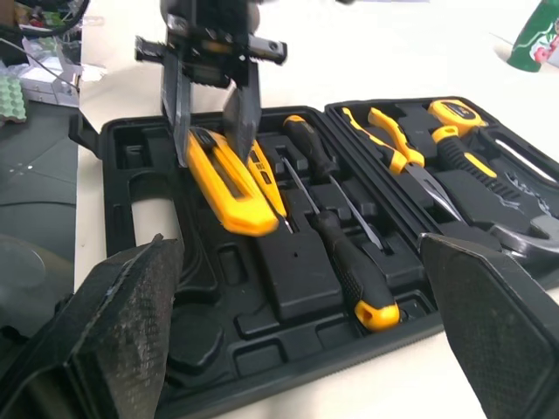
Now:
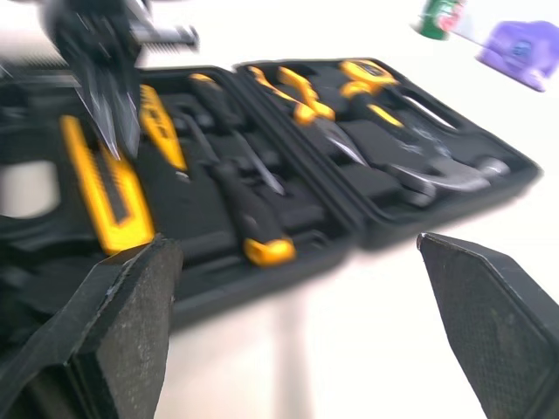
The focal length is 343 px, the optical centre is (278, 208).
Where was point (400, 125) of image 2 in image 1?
[495, 176]
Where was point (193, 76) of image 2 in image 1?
[289, 117]
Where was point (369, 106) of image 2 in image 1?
[462, 153]
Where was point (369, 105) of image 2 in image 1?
[461, 152]
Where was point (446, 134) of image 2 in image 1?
[545, 188]
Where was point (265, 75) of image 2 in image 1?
[354, 116]
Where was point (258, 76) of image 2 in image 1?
[349, 118]
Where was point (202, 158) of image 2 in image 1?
[303, 207]
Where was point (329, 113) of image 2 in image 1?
[422, 160]
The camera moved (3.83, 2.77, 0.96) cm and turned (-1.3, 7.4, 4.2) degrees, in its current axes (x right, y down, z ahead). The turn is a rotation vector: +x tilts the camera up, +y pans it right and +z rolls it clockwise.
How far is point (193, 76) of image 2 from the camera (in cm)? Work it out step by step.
In image 1: (289, 117)
Lens distortion: small
With the camera's turn undone = (289, 117) rotated by (1.3, -7.4, -4.2) degrees = (237, 109)
Disparity in x = 237 - 193 = 44 px
Pixels from centre = 237 - 278 = -41 px
Depth = (focal length · move right - pixels from centre · move ahead) / disparity = (343 · 3.83 - (-41) · 0.96) / 44 = (1313.69 - (-39.36)) / 44 = 1353.05 / 44 = 30.8 cm
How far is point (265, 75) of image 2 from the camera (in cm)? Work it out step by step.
In image 1: (354, 116)
Lens distortion: small
With the camera's turn undone = (354, 116) rotated by (1.3, -7.4, -4.2) degrees = (302, 106)
Disparity in x = 302 - 265 = 37 px
Pixels from centre = 302 - 278 = 24 px
Depth = (focal length · move right - pixels from centre · move ahead) / disparity = (343 · 3.83 - 24 · 0.96) / 37 = (1313.69 - 23.04) / 37 = 1290.65 / 37 = 34.9 cm
